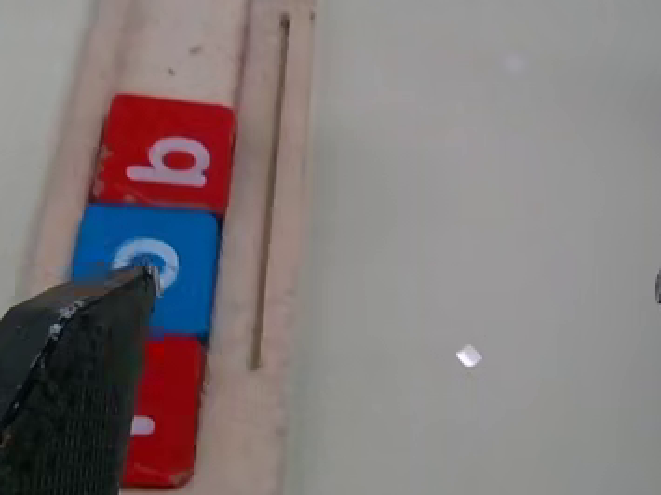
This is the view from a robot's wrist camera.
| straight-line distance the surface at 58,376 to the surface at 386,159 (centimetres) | 13.6 |
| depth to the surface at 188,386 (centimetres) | 15.9 |
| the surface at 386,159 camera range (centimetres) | 19.6 |
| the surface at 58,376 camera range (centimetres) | 7.1 |
